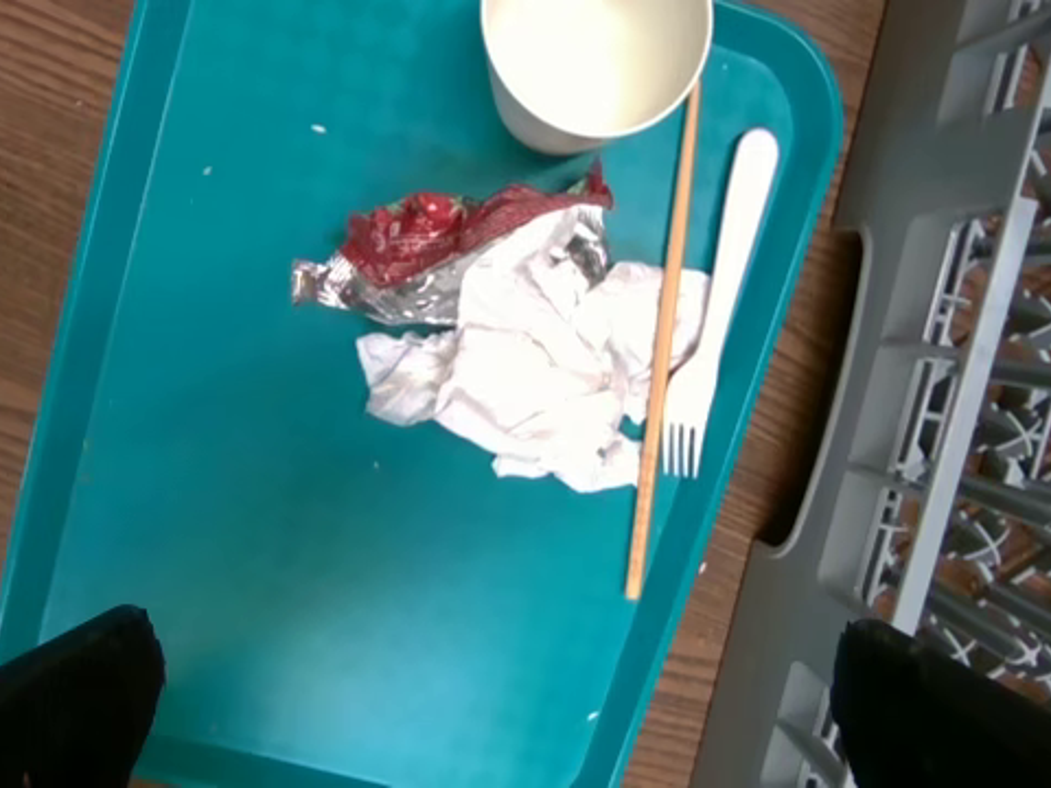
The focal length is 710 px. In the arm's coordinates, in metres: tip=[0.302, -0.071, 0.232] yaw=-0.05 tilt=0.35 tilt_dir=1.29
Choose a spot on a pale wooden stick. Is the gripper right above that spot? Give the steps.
Pale wooden stick: at (664, 349)
Spot straight below the gripper: (455, 420)
Offset right in the image ≈ 0.095 m
Offset up in the image ≈ 0.030 m
Image right, in the arm's axes = (cos(yaw), sin(yaw)) = (cos(-0.05), sin(-0.05)) = (0.999, -0.050)
Image up, in the arm's axes = (-sin(yaw), cos(yaw)) = (0.050, 0.999)
Move = offset right × image right + offset up × image up = 0.095 × (0.999, -0.050) + 0.030 × (0.050, 0.999) = (0.096, 0.025) m
New position = tip + move = (0.302, -0.071) + (0.096, 0.025) = (0.398, -0.046) m
Distance to move = √(0.096² + 0.025²) = 0.099 m
Lined up (within 0.02 m)? 0.099 ≥ 0.02, so no
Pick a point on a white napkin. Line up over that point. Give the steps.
White napkin: at (520, 360)
Spot straight below the gripper: (455, 420)
Offset right in the image ≈ 0.026 m
Offset up in the image ≈ 0.025 m
Image right, in the arm's axes = (cos(yaw), sin(yaw)) = (cos(-0.05), sin(-0.05)) = (0.999, -0.050)
Image up, in the arm's axes = (-sin(yaw), cos(yaw)) = (0.050, 0.999)
Move = offset right × image right + offset up × image up = 0.026 × (0.999, -0.050) + 0.025 × (0.050, 0.999) = (0.027, 0.024) m
New position = tip + move = (0.302, -0.071) + (0.027, 0.024) = (0.329, -0.047) m
Distance to move = √(0.027² + 0.024²) = 0.036 m
Lined up to begin with (within 0.02 m)? 0.036 ≥ 0.02, so no
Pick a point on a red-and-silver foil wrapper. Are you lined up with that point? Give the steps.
Red-and-silver foil wrapper: at (443, 230)
Spot straight below the gripper: (455, 420)
Offset right in the image ≈ -0.006 m
Offset up in the image ≈ 0.076 m
Image right, in the arm's axes = (cos(yaw), sin(yaw)) = (cos(-0.05), sin(-0.05)) = (0.999, -0.050)
Image up, in the arm's axes = (-sin(yaw), cos(yaw)) = (0.050, 0.999)
Move = offset right × image right + offset up × image up = -0.006 × (0.999, -0.050) + 0.076 × (0.050, 0.999) = (-0.002, 0.076) m
New position = tip + move = (0.302, -0.071) + (-0.002, 0.076) = (0.300, 0.005) m
Distance to move = √((-0.002)² + 0.076²) = 0.076 m
Lined up (within 0.02 m)? 0.076 ≥ 0.02, so no
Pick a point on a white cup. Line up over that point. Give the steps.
White cup: at (596, 53)
Spot straight below the gripper: (455, 420)
Offset right in the image ≈ 0.044 m
Offset up in the image ≈ 0.132 m
Image right, in the arm's axes = (cos(yaw), sin(yaw)) = (cos(-0.05), sin(-0.05)) = (0.999, -0.050)
Image up, in the arm's axes = (-sin(yaw), cos(yaw)) = (0.050, 0.999)
Move = offset right × image right + offset up × image up = 0.044 × (0.999, -0.050) + 0.132 × (0.050, 0.999) = (0.051, 0.130) m
New position = tip + move = (0.302, -0.071) + (0.051, 0.130) = (0.353, 0.059) m
Distance to move = √(0.051² + 0.130²) = 0.140 m
Lined up to begin with (within 0.02 m)? 0.140 ≥ 0.02, so no
